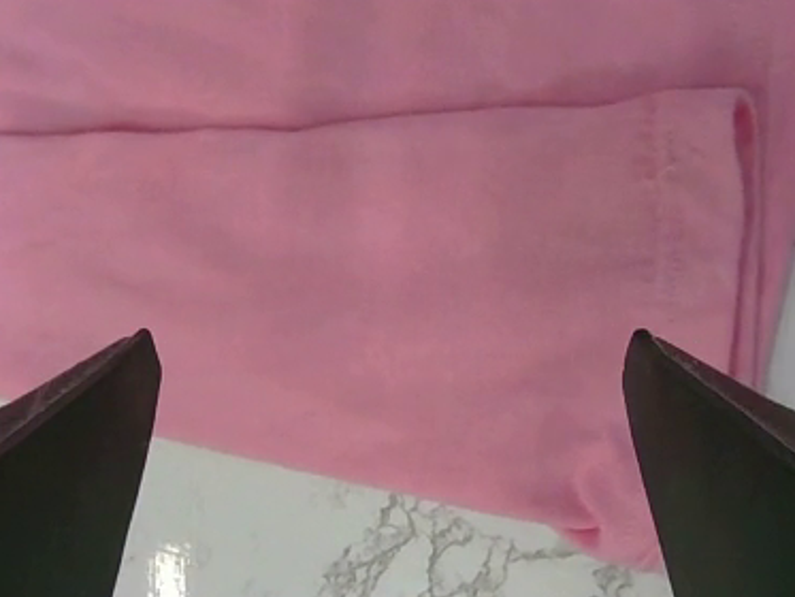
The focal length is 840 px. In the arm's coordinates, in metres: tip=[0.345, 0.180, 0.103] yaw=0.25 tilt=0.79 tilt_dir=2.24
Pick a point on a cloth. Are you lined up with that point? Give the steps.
Cloth: pixel (382, 69)
Where the gripper would land, going straight down: (513, 271)
Gap right in the picture ≈ -0.038 m
Gap up in the picture ≈ 0.056 m
Picture right, in the arm's axes = (cos(yaw), sin(yaw)) = (cos(0.25), sin(0.25)) = (0.969, 0.247)
Picture up, in the arm's axes = (-sin(yaw), cos(yaw)) = (-0.247, 0.969)
Move = gap right × picture right + gap up × picture up = -0.038 × (0.969, 0.247) + 0.056 × (-0.247, 0.969) = (-0.051, 0.045) m
New position = tip + move = (0.345, 0.180) + (-0.051, 0.045) = (0.294, 0.225) m
Length of the move = √((-0.051)² + 0.045²) = 0.068 m
Lined up (within 0.02 m)? 0.068 ≥ 0.02, so no
